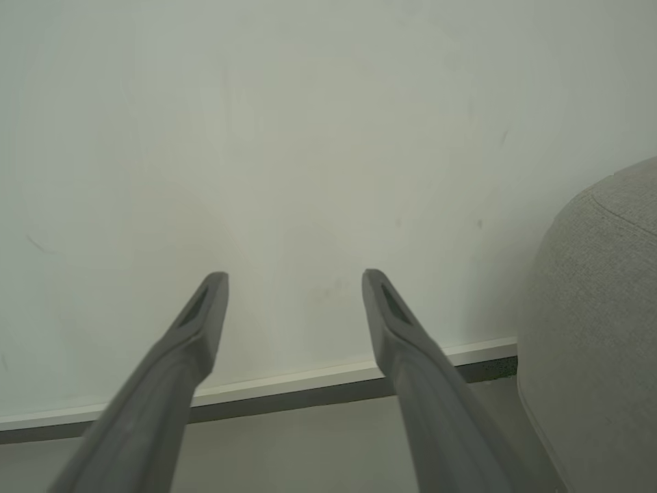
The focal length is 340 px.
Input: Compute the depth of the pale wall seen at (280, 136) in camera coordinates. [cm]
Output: It's roughly 33.5 centimetres from the lens.
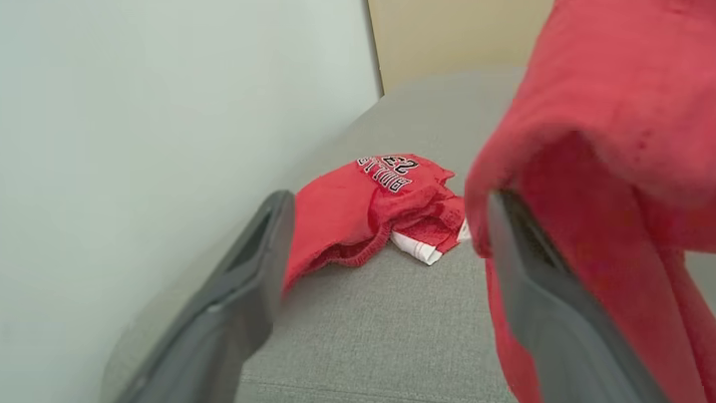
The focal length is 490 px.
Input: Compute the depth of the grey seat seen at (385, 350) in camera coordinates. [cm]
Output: It's roughly 40.2 centimetres from the lens.
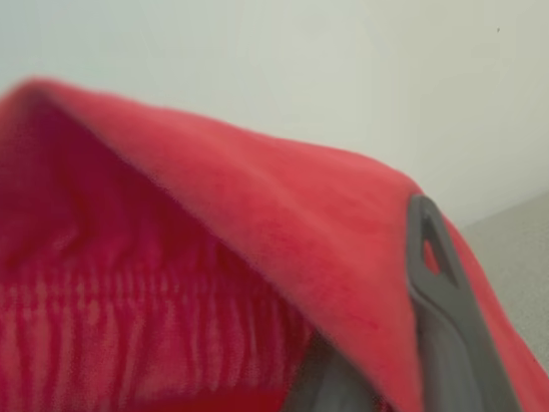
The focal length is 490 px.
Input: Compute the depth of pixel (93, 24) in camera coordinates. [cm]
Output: It's roughly 54.3 centimetres from the lens.
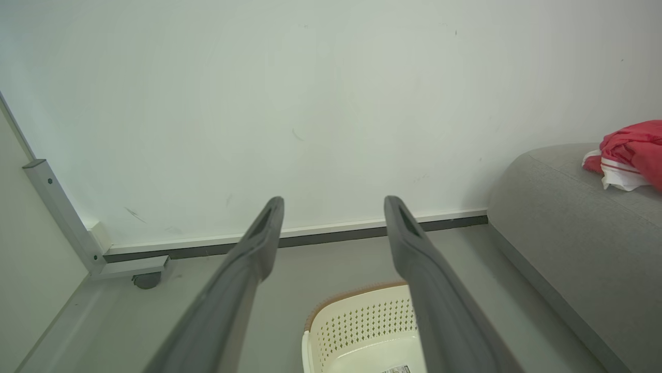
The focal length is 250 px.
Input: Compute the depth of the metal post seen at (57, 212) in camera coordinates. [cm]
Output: It's roughly 48.7 centimetres from the lens.
